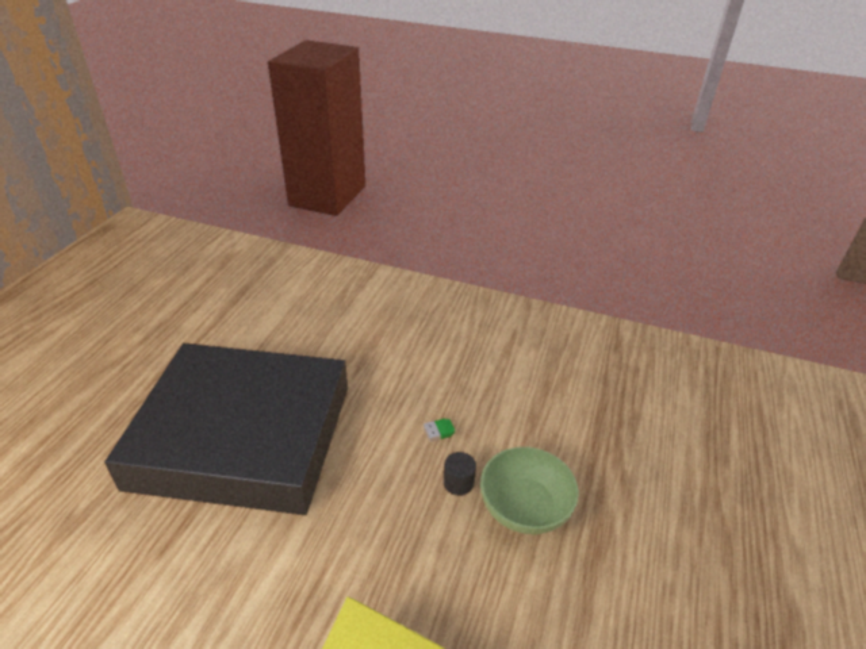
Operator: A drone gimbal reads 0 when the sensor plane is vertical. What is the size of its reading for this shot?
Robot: ~40°
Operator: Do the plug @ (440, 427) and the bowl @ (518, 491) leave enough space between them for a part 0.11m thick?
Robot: No
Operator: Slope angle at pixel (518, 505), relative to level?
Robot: ~0°
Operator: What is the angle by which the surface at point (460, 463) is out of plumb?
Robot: ~90°
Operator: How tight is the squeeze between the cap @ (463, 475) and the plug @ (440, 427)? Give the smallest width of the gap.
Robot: ~0.04m
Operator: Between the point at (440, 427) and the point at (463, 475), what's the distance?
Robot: ~0.08m
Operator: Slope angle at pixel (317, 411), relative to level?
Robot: ~1°
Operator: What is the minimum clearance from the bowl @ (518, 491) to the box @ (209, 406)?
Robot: ~0.16m
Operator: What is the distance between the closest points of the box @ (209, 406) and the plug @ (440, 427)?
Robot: ~0.09m
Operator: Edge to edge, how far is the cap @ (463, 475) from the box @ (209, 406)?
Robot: ~0.12m
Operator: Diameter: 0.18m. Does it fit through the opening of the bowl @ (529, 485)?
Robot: No
